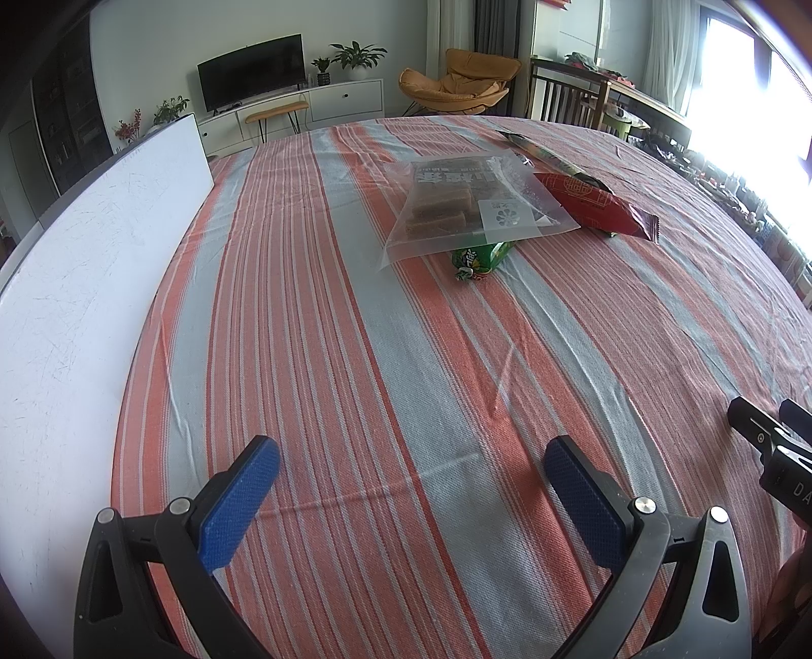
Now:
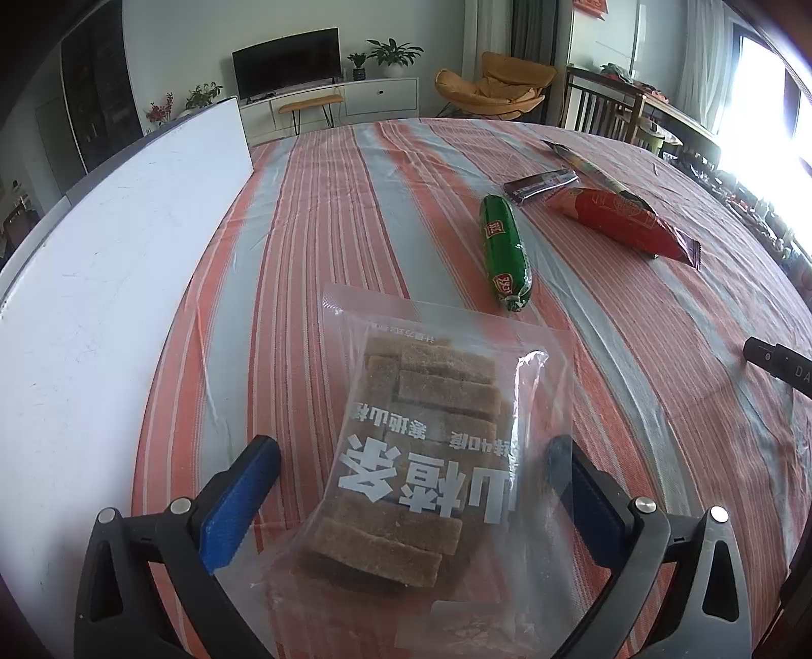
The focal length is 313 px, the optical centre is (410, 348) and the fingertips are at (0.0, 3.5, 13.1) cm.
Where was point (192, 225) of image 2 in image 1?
[154, 242]
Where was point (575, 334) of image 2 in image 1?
[522, 317]
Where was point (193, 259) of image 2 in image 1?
[157, 275]
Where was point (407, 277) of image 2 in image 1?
[352, 275]
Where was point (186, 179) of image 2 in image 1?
[146, 197]
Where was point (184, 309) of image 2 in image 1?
[150, 323]
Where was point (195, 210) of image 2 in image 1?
[156, 226]
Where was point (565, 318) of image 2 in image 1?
[511, 301]
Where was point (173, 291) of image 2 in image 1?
[140, 307]
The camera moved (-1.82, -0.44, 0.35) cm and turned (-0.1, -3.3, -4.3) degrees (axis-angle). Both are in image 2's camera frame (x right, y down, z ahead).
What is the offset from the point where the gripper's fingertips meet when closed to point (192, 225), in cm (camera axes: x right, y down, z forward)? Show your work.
Same point in image 1: (154, 242)
Lens distortion: too large to triangulate
Estimated depth: about 17.4 cm
Right of the camera: about -15.9 cm
Down from the camera: about -9.0 cm
Offset = (right, down, depth) - fingertips = (-15.9, -9.0, 17.4) - (0.0, 3.5, 13.1) = (-15.9, -12.5, 4.3) cm
If I closed now, would that point be between the fingertips? no
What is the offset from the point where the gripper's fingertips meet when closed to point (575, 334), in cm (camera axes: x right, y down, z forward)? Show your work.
Same point in image 1: (522, 317)
Lens distortion: too large to triangulate
Estimated depth: about 14.6 cm
Right of the camera: about 8.5 cm
Down from the camera: about -0.7 cm
Offset = (right, down, depth) - fingertips = (8.5, -0.7, 14.6) - (0.0, 3.5, 13.1) = (8.5, -4.2, 1.5) cm
If I closed now, would that point be between the fingertips? no
